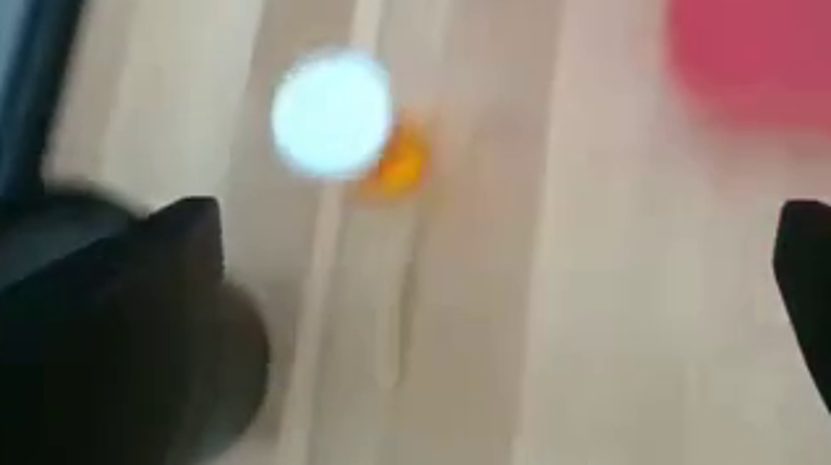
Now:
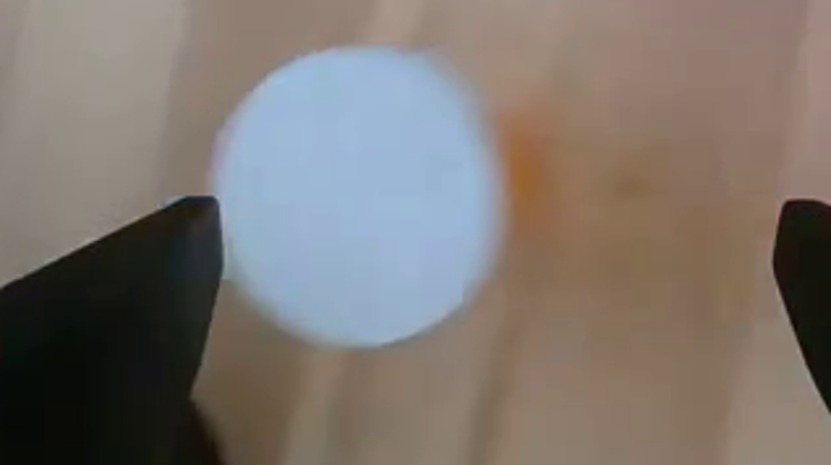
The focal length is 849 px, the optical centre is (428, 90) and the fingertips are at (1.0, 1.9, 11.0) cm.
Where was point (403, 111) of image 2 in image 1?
[357, 87]
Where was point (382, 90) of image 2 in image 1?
[349, 79]
